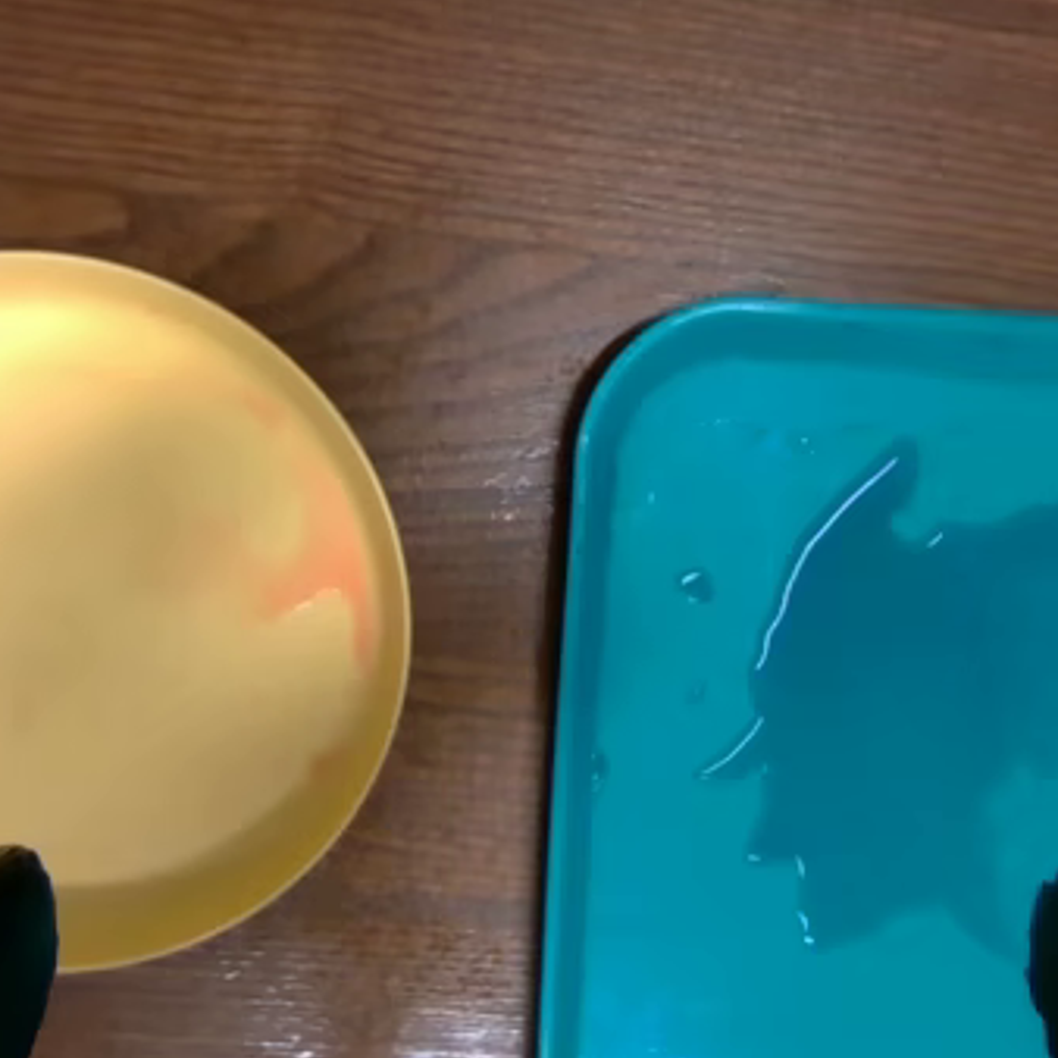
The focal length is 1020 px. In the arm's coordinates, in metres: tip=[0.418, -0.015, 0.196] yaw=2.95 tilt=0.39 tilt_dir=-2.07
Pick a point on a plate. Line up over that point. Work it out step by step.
Plate: at (26, 590)
Spot straight below the gripper: (456, 601)
Gap right in the image: about -0.117 m
Gap up in the image: about 0.005 m
Image right, in the arm's axes = (cos(yaw), sin(yaw)) = (cos(2.95), sin(2.95)) = (-0.982, 0.190)
Image up, in the arm's axes = (-sin(yaw), cos(yaw)) = (-0.190, -0.982)
Move = gap right * image right + gap up * image up = -0.117 * (-0.982, 0.190) + 0.005 * (-0.190, -0.982) = (0.114, -0.027) m
Goal = tip + move = (0.418, -0.015) + (0.114, -0.027) = (0.532, -0.042) m
Distance to move = sqrt(0.114^2 + (-0.027)^2) = 0.117 m
Lined up to begin with (within 0.02 m)? 0.117 >= 0.02, so no
